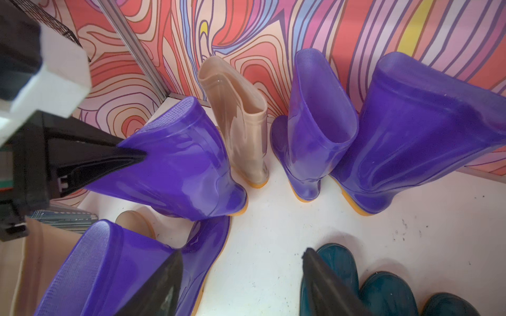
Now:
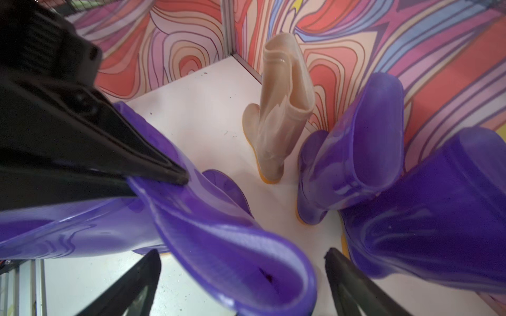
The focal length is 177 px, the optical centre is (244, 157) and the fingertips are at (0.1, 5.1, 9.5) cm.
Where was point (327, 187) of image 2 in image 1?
[311, 160]
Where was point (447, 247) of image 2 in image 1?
[418, 151]
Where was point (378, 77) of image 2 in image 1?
[300, 54]
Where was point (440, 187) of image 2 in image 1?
[388, 111]
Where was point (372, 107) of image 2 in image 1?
[309, 79]
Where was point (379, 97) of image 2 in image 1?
[309, 68]
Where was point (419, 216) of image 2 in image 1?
[387, 140]
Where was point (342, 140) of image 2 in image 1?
[302, 116]
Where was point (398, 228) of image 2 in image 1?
[379, 158]
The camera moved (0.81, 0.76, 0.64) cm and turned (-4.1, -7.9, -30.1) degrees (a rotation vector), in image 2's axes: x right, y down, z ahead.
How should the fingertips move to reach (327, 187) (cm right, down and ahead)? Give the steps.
Same point in image 1: (311, 160)
Lens distortion: small
Without the rotation = (311, 160) rotated by (4.1, 7.9, 30.1) degrees = (331, 189)
Shift in x = 331 - 327 = 4 px, too small to triangulate
Depth by eye ~ 24.1 cm
Right of the camera ~ 11.4 cm
Down from the camera ~ 3.8 cm
From the fingertips = (right, down, depth) - fingertips = (11.4, 3.8, 24.1) - (0.1, 5.1, 9.5) = (11.3, -1.3, 14.6) cm
Would closing now pinch that exact spot? no
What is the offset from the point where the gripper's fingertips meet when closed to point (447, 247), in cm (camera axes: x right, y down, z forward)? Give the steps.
Same point in image 1: (418, 151)
Lens distortion: small
Without the rotation = (418, 151) rotated by (4.1, 7.9, 30.1) degrees = (448, 245)
Shift in y = 245 - 247 = -2 px, too small to triangulate
Depth by eye ~ 19.1 cm
Right of the camera ~ 21.9 cm
Down from the camera ~ 9.0 cm
From the fingertips = (right, down, depth) - fingertips = (21.9, 9.0, 19.1) - (0.1, 5.1, 9.5) = (21.8, 3.9, 9.6) cm
Would closing now pinch that exact spot? no
